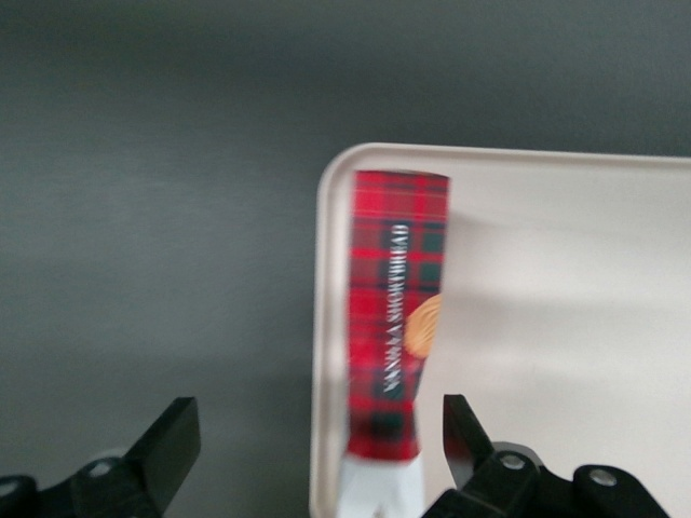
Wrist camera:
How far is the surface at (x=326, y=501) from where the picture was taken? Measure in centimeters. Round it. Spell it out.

twenty-nine centimetres

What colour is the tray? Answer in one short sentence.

The tray is off-white.

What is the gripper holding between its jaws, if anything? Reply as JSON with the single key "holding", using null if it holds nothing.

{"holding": null}

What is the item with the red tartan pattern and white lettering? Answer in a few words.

A pack of shortbread

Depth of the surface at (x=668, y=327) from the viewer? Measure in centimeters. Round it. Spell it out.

twenty-nine centimetres

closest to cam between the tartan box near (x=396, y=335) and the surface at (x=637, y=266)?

the tartan box near (x=396, y=335)

